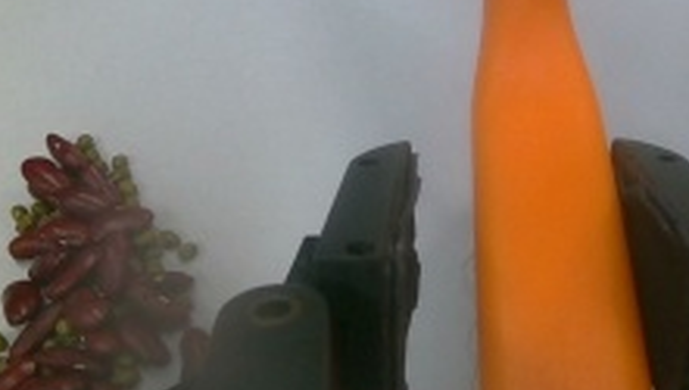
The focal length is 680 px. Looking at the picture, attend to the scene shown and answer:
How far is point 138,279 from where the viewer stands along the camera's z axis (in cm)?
17.9

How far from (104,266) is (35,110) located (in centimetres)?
6.6

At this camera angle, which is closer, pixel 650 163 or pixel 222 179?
pixel 650 163

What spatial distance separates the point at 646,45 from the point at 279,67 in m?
0.11

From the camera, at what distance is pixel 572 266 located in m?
0.09

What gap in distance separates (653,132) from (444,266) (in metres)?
0.07

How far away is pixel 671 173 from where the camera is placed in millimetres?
86

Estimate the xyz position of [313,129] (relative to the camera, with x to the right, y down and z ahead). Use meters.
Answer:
(-0.008, -0.019, 0.196)

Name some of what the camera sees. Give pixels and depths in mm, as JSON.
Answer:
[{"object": "beans", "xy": [79, 263], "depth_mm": 181}, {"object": "handle", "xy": [540, 251], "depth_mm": 87}]

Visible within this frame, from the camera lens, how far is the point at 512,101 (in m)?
0.11

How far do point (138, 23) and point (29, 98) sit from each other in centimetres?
4.0

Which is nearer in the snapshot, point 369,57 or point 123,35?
point 369,57

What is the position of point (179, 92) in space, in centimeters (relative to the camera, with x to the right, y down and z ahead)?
(-4.8, -3.1, 21.2)

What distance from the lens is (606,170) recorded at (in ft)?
0.31

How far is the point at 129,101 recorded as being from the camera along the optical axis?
213 millimetres

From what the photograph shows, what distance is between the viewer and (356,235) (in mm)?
79

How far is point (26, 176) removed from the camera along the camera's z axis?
0.20m

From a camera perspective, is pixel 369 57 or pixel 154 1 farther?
pixel 154 1
